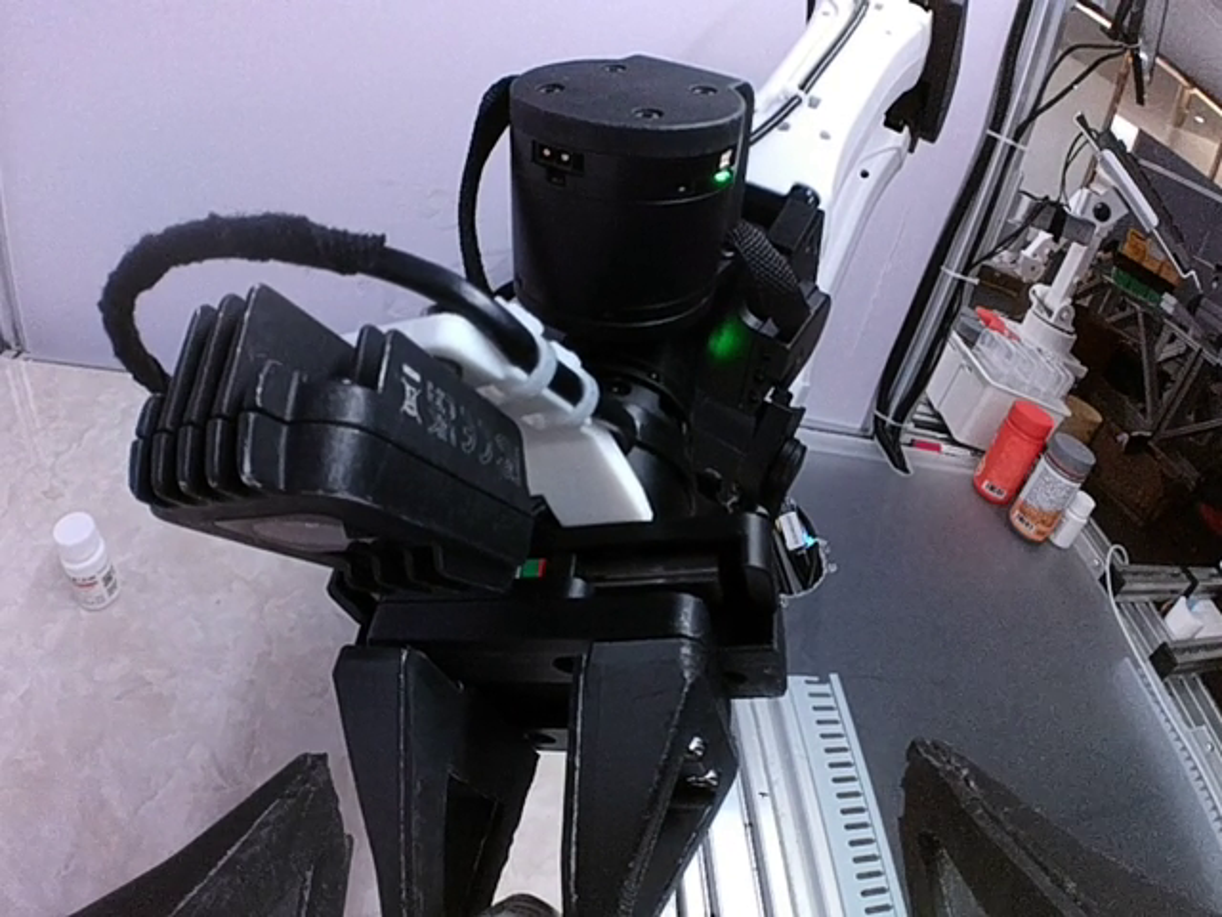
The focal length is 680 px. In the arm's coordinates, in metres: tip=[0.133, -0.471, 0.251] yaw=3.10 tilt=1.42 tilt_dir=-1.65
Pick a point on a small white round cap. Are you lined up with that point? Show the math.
Small white round cap: at (79, 539)
Going straight down, the gripper lands at: (608, 822)
Offset right in the picture: about -0.289 m
Offset up in the picture: about 0.185 m
Picture right, in the arm's axes = (cos(yaw), sin(yaw)) = (cos(3.10), sin(3.10)) = (-0.999, 0.042)
Picture up, in the arm's axes = (-sin(yaw), cos(yaw)) = (-0.042, -0.999)
Move = offset right * picture right + offset up * picture up = -0.289 * (-0.999, 0.042) + 0.185 * (-0.042, -0.999) = (0.281, -0.197) m
New position = tip + move = (0.133, -0.471) + (0.281, -0.197) = (0.414, -0.668) m
Length of the move = sqrt(0.281^2 + (-0.197)^2) = 0.343 m
Lined up (within 0.02 m)? 0.343 >= 0.02, so no
